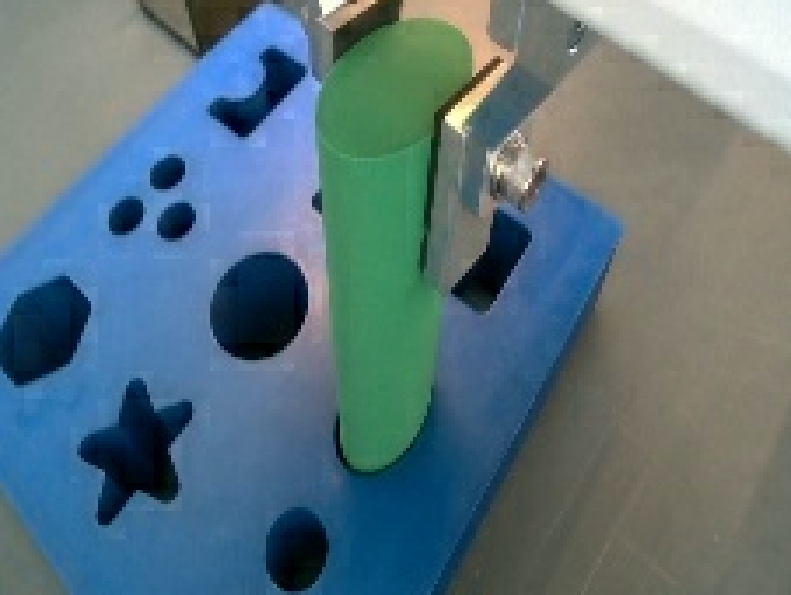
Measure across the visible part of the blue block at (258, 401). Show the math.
Actual size ≈ 23.5 cm
Edges: (8, 248), (471, 531)
Size in the image = √((471 - 8)² + (531 - 248)²) = 543 px
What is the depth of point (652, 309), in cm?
28.6
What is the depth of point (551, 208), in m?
0.253
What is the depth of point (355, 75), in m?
0.131
